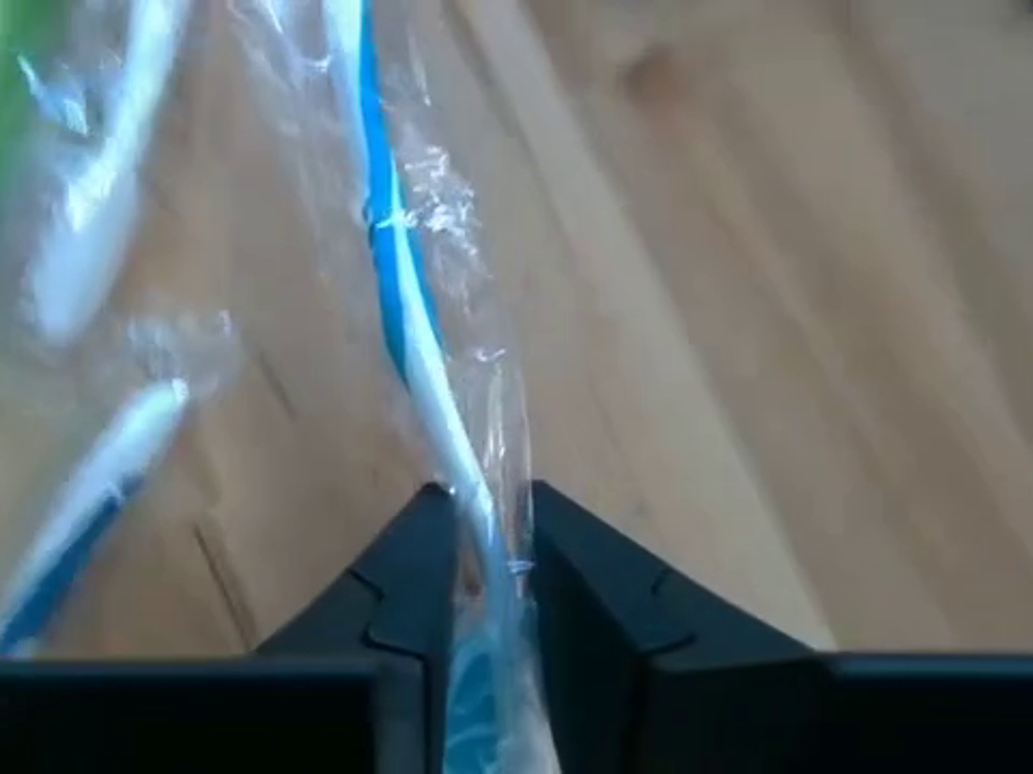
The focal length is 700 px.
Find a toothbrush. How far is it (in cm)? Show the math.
Location: (104, 482)
Edge pixels: (55, 498), (107, 532)
Apparent size = √((107 − 55)² + (532 − 498)²) = 62 px
True size ≈ 1.1 cm
Depth = focal length × true size / apparent size = 700 × 1.1 / 62 = 12.4 cm
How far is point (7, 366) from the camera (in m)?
0.128
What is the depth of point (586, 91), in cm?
12.8
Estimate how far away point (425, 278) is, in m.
0.127
